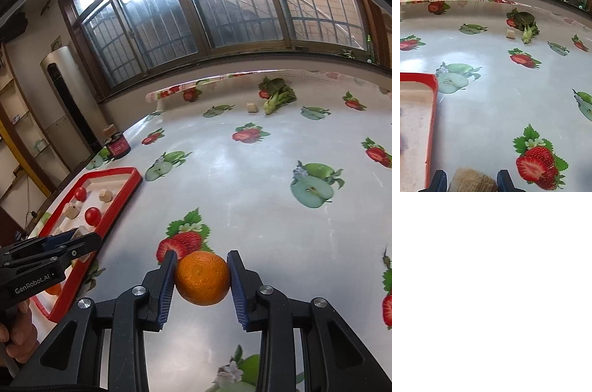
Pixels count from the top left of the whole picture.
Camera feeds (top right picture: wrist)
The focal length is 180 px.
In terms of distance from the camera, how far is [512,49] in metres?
0.43

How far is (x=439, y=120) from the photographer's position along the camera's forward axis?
220mm

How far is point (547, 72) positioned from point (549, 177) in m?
0.25

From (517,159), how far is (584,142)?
12.6 centimetres

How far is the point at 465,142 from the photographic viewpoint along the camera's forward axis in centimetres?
20.4

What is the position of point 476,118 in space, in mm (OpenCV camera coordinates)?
(-27, 31, 237)

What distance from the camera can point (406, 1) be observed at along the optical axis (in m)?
0.43

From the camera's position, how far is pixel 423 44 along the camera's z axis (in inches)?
14.80

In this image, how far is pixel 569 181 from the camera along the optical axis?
0.19 m

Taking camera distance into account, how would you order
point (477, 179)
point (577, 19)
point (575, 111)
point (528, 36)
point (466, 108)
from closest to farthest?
point (477, 179), point (466, 108), point (575, 111), point (528, 36), point (577, 19)

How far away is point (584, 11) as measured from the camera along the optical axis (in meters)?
1.18

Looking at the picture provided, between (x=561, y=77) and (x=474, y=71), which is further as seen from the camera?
(x=561, y=77)

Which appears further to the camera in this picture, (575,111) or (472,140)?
(575,111)

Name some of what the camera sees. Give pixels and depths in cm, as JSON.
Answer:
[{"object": "red tray", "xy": [431, 124], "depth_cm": 17.9}]

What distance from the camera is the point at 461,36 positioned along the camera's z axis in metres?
0.44

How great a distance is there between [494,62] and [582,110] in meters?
0.20

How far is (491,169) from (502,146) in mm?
35

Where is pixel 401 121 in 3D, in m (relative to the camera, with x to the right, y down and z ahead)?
(-0.121, 0.029, 0.203)
